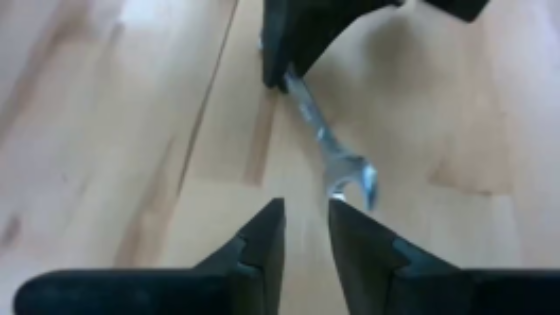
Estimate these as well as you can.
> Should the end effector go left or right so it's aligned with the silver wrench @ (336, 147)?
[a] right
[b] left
a
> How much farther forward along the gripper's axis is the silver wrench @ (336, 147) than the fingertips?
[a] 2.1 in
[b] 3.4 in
a
